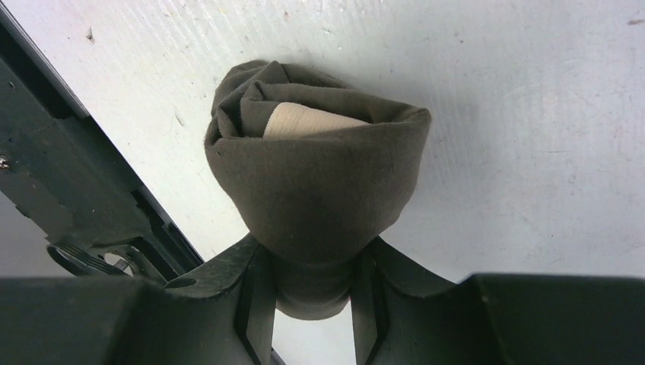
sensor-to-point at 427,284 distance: 7.2 cm
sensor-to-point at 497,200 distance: 12.7 cm
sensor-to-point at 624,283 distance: 3.4 cm
